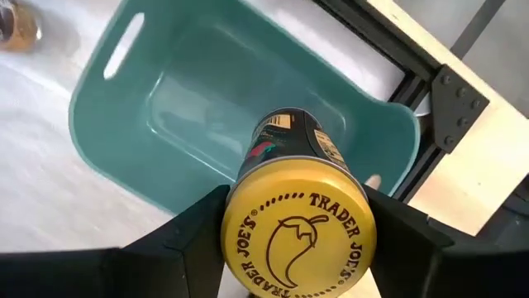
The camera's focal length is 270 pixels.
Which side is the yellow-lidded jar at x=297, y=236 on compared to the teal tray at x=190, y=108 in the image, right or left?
right
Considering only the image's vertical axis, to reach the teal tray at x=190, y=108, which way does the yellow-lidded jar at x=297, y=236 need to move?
up
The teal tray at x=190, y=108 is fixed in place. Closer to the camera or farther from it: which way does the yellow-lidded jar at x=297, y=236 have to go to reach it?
farther
